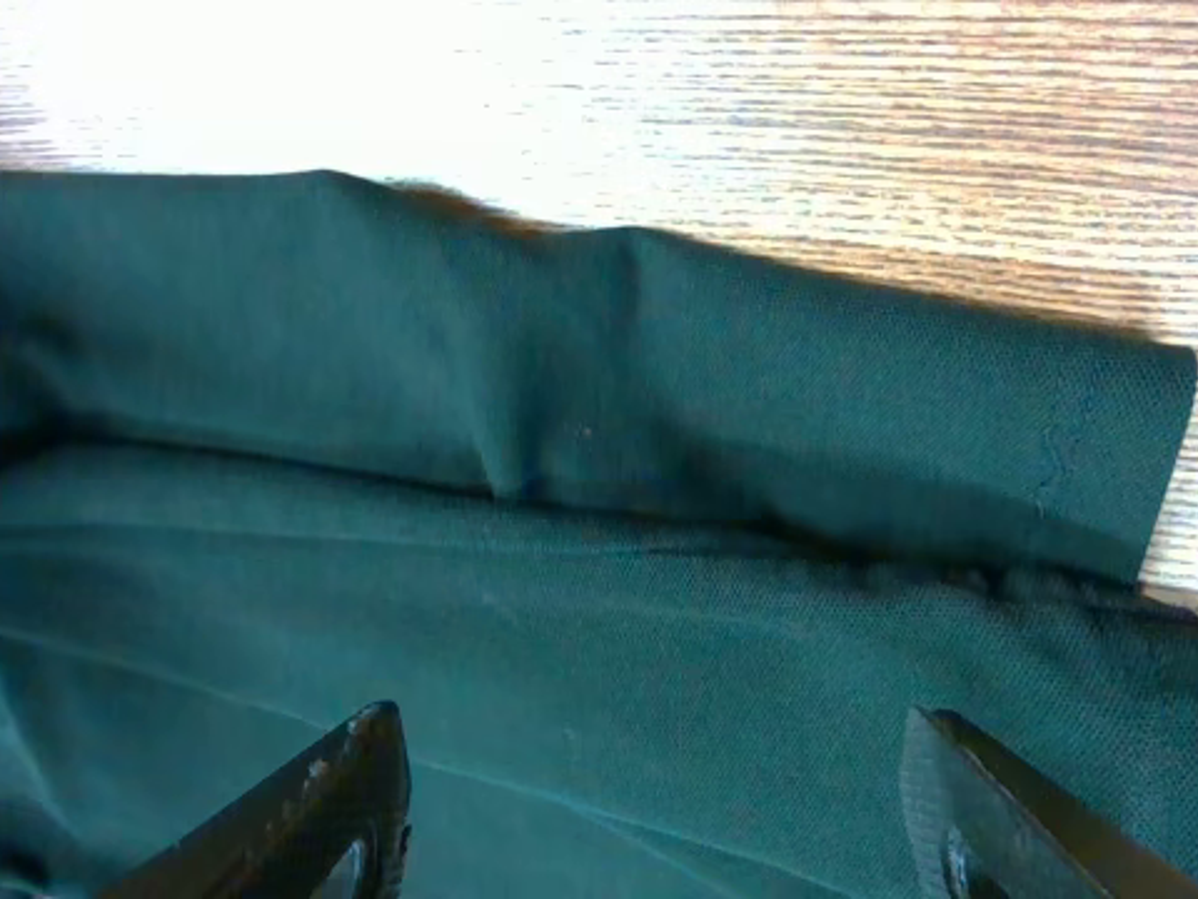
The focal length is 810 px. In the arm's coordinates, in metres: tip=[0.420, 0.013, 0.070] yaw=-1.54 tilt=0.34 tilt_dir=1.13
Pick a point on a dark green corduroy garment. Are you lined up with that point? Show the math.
Dark green corduroy garment: pixel (635, 495)
Where the gripper would land: (791, 518)
Error right in the image ≈ -0.034 m
Error up in the image ≈ 0.001 m
Image right, in the arm's axes = (cos(yaw), sin(yaw)) = (cos(-1.54), sin(-1.54)) = (0.031, -1.000)
Image up, in the arm's axes = (-sin(yaw), cos(yaw)) = (1.000, 0.031)
Move = error right × image right + error up × image up = -0.034 × (0.031, -1.000) + 0.001 × (1.000, 0.031) = (0.000, 0.034) m
Goal = tip + move = (0.420, 0.013) + (0.000, 0.034) = (0.420, 0.047) m
Length of the move = √(0.000² + 0.034²) = 0.034 m
Lined up (within 0.02 m)? 0.034 ≥ 0.02, so no
